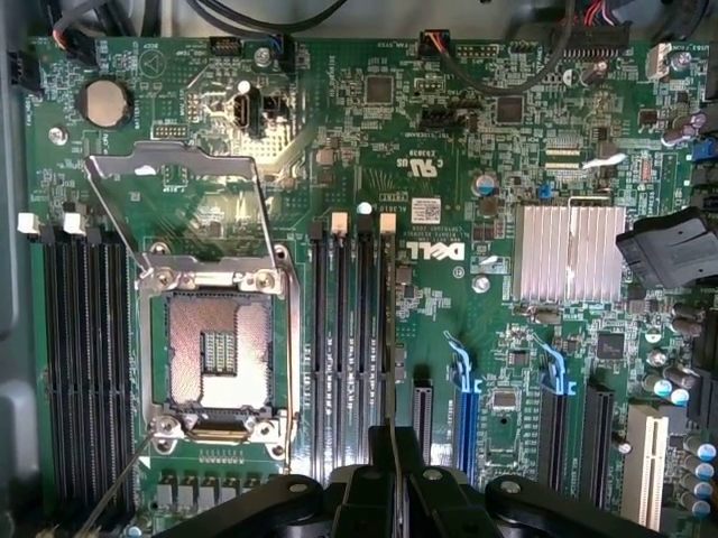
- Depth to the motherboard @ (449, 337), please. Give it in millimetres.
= 207
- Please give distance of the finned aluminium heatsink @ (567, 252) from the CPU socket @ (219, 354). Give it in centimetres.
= 16.5
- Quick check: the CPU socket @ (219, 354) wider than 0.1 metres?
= no
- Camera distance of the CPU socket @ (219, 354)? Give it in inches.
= 8.2
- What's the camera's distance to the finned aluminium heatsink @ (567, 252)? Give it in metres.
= 0.191
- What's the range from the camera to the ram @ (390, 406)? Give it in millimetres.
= 208
